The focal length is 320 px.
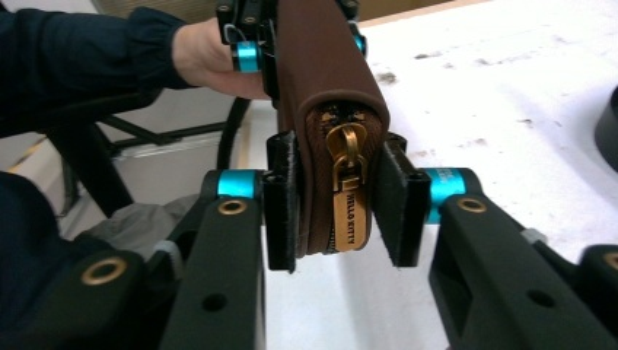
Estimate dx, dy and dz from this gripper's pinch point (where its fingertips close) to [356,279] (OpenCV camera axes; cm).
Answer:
(2.2, 6.0, 9.0)

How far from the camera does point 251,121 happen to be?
14.54 inches

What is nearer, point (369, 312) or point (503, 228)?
point (503, 228)

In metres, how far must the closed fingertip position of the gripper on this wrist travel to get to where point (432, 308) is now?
0.116

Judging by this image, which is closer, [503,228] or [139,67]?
[503,228]

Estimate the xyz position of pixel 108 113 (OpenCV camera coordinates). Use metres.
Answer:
(-0.243, -0.075, 0.381)

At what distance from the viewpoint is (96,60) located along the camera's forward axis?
33.4cm

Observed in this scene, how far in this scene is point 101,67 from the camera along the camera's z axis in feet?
1.111

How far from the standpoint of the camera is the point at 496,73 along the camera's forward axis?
1.127ft

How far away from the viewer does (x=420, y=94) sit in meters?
0.341

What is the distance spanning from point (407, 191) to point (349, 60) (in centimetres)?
4.6

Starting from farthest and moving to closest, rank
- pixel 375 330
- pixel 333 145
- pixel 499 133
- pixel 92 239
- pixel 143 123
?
pixel 143 123, pixel 92 239, pixel 499 133, pixel 375 330, pixel 333 145

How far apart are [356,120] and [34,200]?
348 mm

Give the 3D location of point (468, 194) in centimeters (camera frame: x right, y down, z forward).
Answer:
(4.1, 0.5, 8.0)

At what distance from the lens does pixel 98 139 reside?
1.432 feet

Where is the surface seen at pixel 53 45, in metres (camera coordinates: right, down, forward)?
(-0.267, -0.135, 0.329)

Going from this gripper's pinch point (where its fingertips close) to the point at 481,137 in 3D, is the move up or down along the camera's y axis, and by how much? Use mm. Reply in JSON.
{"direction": "up", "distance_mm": 39}

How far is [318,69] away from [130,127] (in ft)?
6.046

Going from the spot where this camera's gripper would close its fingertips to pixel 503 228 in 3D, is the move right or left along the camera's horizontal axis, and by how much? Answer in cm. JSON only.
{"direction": "right", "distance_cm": 3.3}

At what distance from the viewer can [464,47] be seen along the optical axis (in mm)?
400

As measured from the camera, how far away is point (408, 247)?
86mm

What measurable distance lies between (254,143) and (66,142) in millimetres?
262

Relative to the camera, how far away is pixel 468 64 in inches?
14.47

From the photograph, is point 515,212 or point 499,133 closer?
point 515,212

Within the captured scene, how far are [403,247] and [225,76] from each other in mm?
267

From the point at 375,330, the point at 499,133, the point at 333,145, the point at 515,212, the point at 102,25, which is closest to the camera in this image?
the point at 333,145

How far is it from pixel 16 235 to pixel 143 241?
0.110 meters
